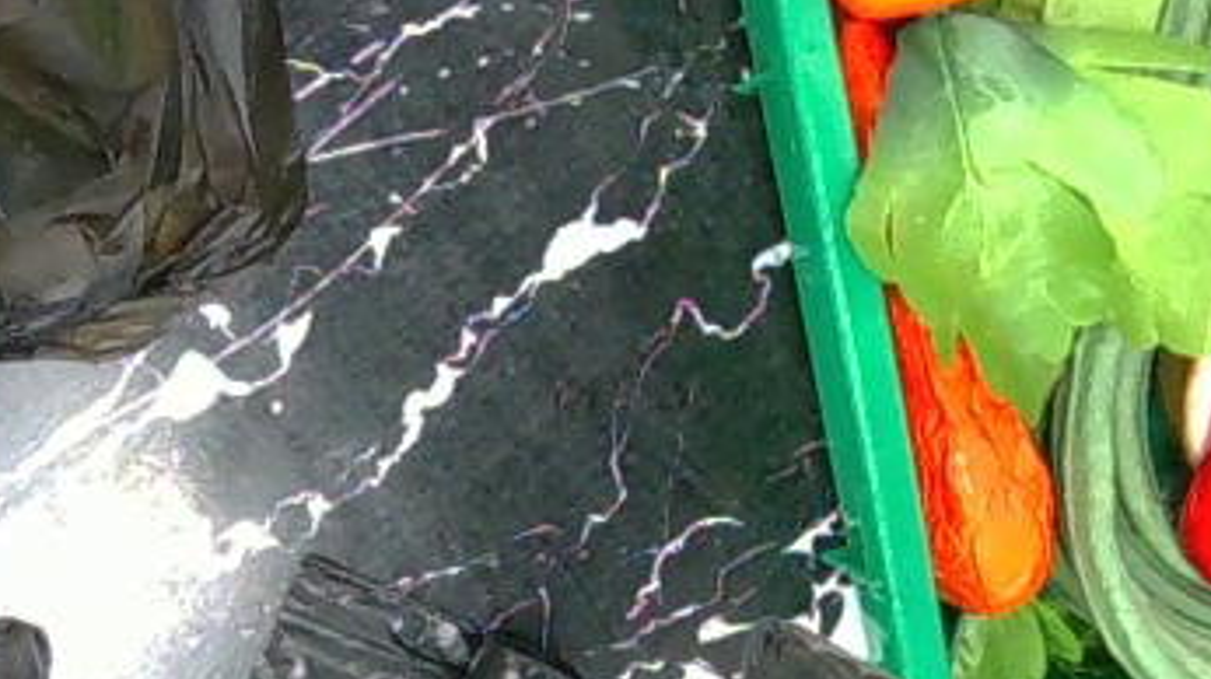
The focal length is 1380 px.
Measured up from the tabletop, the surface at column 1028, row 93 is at 69 mm.
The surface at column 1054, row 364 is 47 mm above the tabletop.
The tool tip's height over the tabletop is 217 mm.
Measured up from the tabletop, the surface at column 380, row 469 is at 0 mm.
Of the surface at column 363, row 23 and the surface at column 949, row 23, the surface at column 949, row 23 is higher.
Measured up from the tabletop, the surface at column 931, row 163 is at 61 mm.
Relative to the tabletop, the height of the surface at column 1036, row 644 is 43 mm.
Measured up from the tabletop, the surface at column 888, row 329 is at 62 mm.
